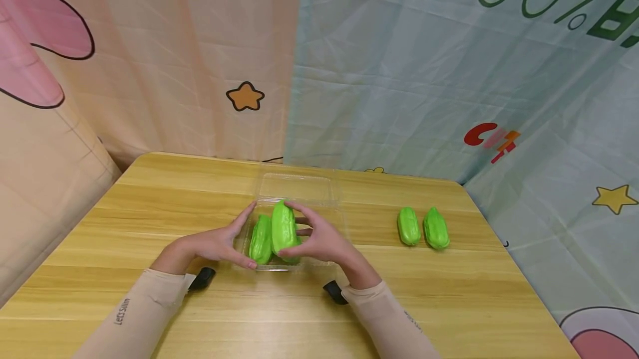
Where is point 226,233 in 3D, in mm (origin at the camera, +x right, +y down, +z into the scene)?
(-177, 111, 434)

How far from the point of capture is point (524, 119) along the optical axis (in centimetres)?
64.7

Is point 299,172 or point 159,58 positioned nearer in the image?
point 159,58

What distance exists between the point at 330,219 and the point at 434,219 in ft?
0.882

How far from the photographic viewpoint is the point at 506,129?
0.669 metres

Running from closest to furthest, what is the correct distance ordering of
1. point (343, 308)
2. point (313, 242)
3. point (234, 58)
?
1. point (313, 242)
2. point (343, 308)
3. point (234, 58)

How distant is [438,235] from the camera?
1.820 feet

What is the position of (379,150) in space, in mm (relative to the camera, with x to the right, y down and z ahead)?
(174, -97, 702)

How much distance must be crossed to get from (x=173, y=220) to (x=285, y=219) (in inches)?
11.15

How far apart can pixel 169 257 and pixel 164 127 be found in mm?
421

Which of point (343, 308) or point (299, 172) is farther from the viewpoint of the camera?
point (299, 172)

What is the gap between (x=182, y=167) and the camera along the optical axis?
0.632 metres

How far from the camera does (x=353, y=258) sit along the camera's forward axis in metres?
0.371

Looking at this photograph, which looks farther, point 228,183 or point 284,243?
point 228,183

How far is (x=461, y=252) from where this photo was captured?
0.581m

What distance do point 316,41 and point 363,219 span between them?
46.1 cm

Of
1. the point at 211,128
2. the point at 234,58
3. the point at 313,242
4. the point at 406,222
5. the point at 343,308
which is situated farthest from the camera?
the point at 211,128

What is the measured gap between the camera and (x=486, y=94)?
0.580 m

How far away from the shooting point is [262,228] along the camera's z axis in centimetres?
48.4

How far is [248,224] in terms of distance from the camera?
1.600ft

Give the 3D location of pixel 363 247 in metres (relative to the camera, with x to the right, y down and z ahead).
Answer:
(0.098, 0.176, 0.545)

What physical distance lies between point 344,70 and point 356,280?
467mm

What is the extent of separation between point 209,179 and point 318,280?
401 mm
